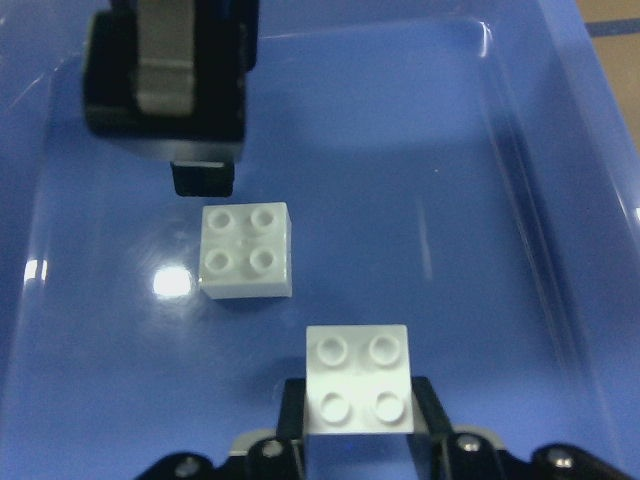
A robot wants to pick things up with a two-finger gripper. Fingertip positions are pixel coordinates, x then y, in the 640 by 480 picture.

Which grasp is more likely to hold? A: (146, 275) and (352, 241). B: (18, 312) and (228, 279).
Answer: A

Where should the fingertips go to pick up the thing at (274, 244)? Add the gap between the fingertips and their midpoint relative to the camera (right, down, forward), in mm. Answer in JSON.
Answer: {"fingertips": [[183, 259], [317, 255]], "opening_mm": 53, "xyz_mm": [-28, 7, 182]}

